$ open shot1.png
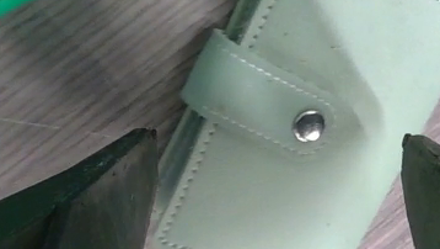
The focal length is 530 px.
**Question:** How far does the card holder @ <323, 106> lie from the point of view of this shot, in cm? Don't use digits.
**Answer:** Fifteen centimetres

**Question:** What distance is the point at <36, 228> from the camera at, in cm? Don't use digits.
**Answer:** Eight centimetres

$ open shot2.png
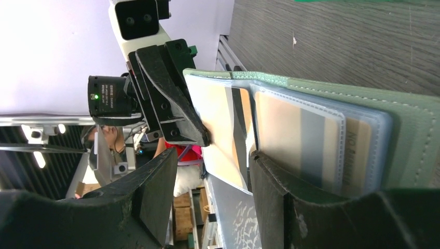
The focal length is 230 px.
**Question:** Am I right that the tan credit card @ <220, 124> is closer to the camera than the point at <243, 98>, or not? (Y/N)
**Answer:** N

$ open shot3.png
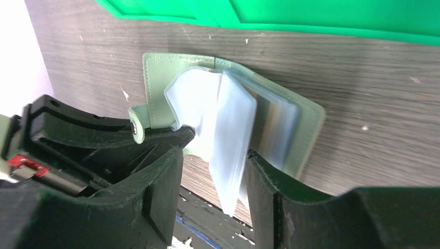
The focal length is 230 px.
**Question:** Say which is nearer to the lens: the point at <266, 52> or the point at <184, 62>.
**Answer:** The point at <266, 52>

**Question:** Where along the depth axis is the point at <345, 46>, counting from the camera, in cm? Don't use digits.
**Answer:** Twelve centimetres

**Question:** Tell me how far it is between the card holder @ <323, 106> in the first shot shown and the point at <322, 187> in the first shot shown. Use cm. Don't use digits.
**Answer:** Three centimetres

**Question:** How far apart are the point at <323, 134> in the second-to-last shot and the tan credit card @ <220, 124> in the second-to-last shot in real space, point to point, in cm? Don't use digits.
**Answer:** Eight centimetres

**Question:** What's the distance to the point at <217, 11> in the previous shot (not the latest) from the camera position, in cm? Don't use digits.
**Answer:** Sixty-three centimetres

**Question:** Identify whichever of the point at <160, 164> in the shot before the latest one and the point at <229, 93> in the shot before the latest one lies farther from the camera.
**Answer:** The point at <229, 93> in the shot before the latest one

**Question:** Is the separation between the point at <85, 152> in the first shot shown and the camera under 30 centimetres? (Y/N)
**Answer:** Y

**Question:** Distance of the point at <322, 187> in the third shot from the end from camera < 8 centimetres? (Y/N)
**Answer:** N

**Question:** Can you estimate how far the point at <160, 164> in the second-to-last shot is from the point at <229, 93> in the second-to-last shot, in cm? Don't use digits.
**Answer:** Six centimetres

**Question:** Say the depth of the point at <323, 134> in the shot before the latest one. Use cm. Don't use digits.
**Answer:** Ten centimetres

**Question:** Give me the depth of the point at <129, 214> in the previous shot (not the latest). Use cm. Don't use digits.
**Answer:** Seven centimetres

